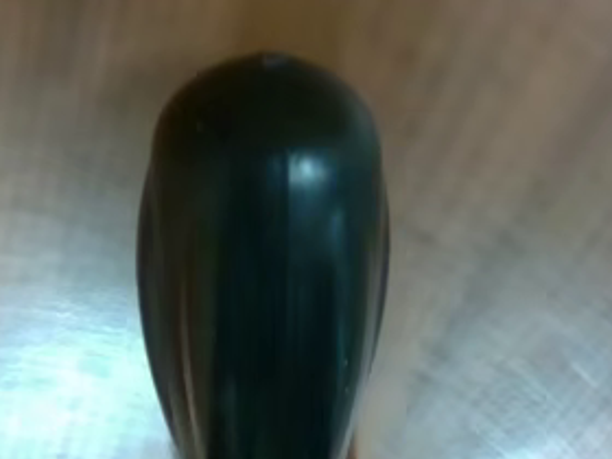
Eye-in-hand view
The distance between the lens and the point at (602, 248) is 0.08 meters.
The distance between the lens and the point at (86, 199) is 0.08 meters.
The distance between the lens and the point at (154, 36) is 0.07 meters.
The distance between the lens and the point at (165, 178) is 0.07 meters.
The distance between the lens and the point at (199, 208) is 0.07 meters.
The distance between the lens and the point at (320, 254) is 0.07 meters.
